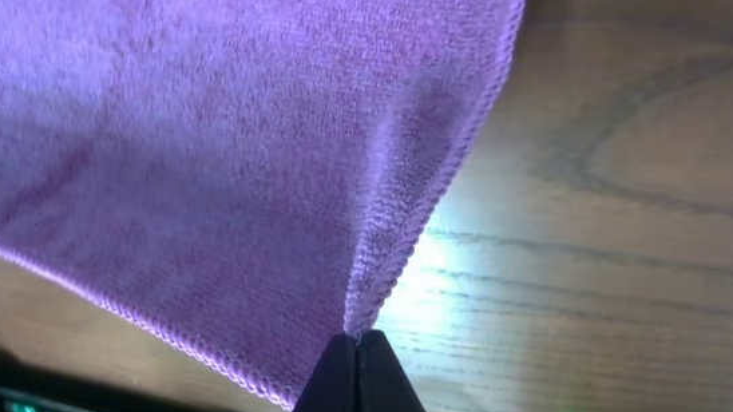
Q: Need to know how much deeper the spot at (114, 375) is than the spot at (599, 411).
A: approx. 0.109 m
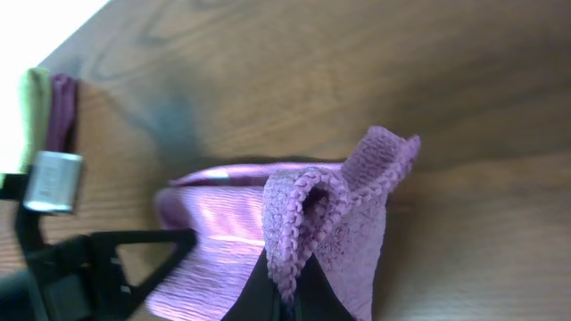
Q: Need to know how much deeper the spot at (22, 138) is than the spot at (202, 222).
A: approx. 0.127 m
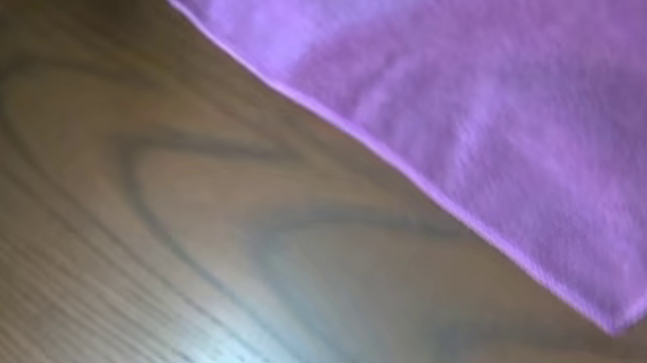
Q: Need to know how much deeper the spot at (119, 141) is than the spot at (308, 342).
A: approx. 0.052 m
